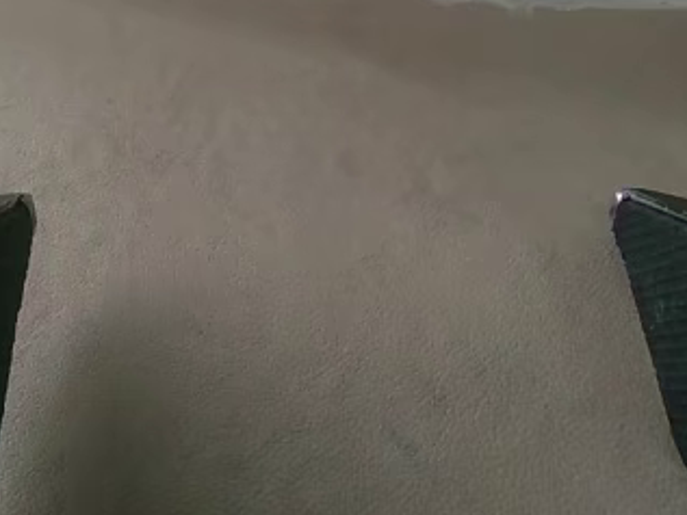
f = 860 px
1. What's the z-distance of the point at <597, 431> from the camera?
Approximately 103 mm.
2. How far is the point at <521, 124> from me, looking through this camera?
Maybe 131 mm.
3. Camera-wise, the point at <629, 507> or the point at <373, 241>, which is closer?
Going with the point at <629, 507>.
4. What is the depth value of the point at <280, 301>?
About 112 mm.
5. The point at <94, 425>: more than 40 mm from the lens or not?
Yes.
